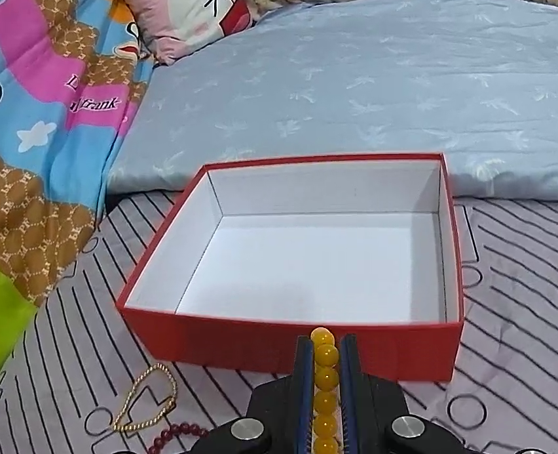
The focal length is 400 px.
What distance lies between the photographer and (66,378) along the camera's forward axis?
30.3cm

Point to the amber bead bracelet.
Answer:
[324, 399]

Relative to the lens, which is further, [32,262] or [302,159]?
[32,262]

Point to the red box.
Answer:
[287,340]

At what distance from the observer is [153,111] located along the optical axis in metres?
0.633

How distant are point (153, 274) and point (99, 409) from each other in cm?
11.8

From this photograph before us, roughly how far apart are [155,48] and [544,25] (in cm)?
90.1

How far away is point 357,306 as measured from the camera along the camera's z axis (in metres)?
0.303

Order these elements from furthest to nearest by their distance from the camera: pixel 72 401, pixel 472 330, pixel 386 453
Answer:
1. pixel 72 401
2. pixel 472 330
3. pixel 386 453

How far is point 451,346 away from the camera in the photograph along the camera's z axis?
0.209m

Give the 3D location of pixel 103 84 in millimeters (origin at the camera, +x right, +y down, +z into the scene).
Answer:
(-316, -251, 644)

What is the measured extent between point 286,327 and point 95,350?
7.83 inches

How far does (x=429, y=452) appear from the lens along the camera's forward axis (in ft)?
0.195

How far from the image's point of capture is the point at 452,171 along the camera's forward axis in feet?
1.185

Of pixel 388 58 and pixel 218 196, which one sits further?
pixel 388 58

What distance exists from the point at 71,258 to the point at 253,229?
24.5 centimetres

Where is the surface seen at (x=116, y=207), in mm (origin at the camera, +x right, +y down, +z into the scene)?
(-212, -27, 502)

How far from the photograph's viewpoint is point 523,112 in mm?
426

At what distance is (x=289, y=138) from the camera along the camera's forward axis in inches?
18.26
